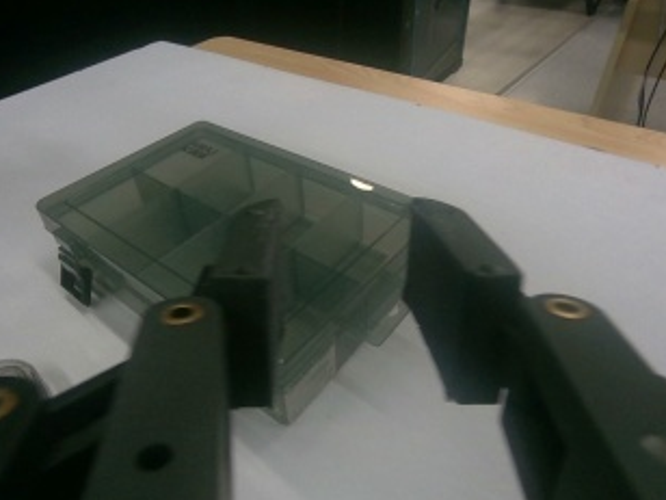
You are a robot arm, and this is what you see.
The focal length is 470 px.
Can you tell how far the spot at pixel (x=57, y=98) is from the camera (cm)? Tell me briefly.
Roughly 50.2 centimeters.
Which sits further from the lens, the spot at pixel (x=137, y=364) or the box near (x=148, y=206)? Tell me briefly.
The box near (x=148, y=206) is more distant.
